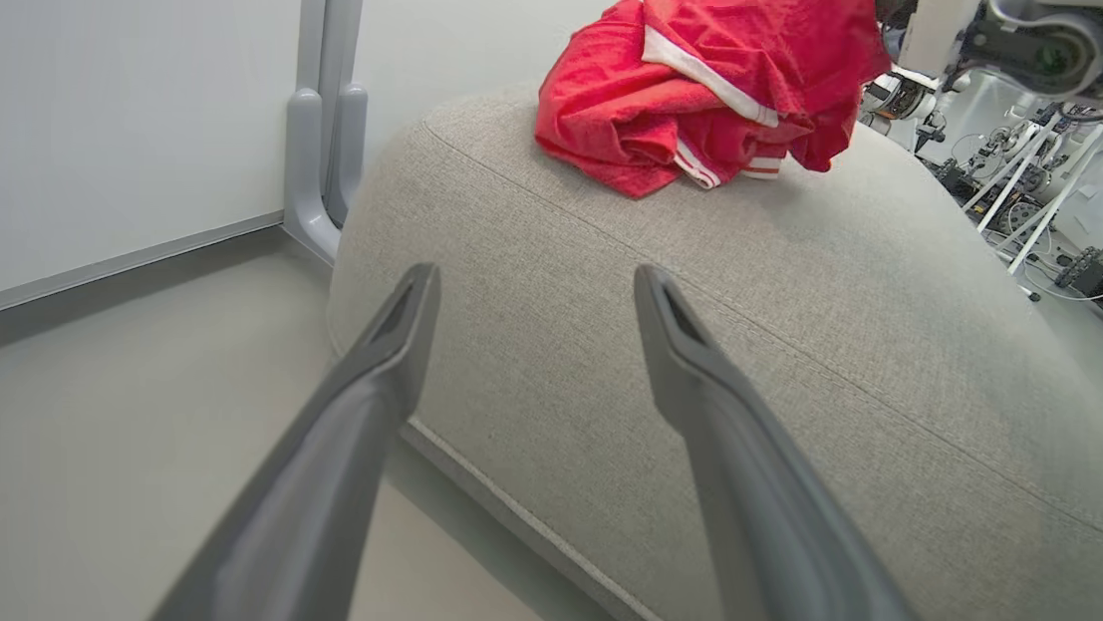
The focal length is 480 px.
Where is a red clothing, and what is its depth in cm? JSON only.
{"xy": [705, 86], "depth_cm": 29.7}
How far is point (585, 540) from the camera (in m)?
0.348
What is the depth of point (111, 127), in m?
0.427
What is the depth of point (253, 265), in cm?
66.0
